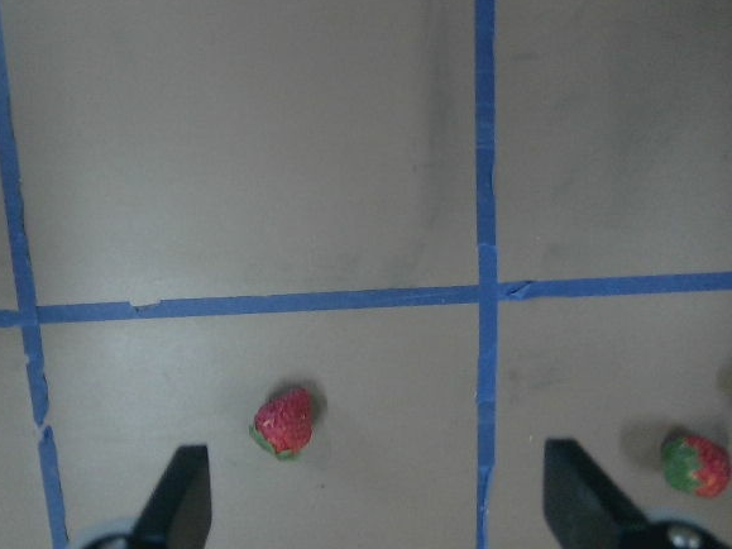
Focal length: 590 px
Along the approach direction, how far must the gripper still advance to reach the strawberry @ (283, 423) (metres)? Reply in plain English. About 0.131m, forward only.
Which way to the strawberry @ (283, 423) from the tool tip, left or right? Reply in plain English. Should be left.
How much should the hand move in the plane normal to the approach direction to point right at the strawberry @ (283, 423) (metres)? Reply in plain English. Shift 0.036m to the left and 0.045m down.
